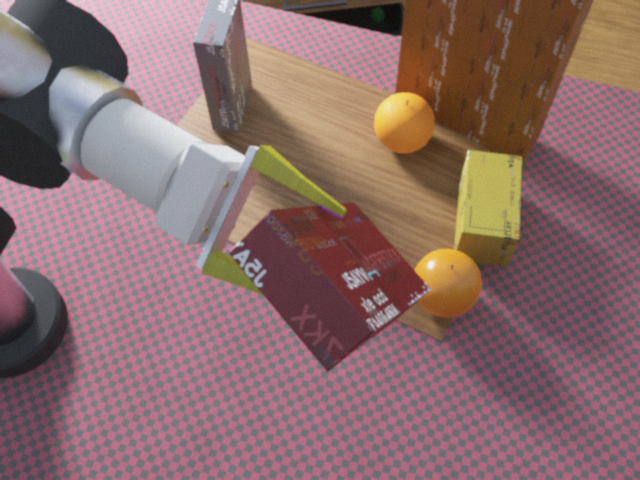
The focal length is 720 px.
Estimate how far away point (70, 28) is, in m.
0.518
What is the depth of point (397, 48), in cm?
107.5
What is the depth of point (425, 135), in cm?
93.0
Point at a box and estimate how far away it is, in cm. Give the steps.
Location: (329, 277)
Edges: (278, 209), (379, 331)
Size in the image = sqrt((379 - 278)^2 + (331 - 209)^2) = 158 px
Actual size ≈ 8.9 cm
Depth = focal length * actual size / size in the image = 720 * 8.9 / 158 = 40.6 cm
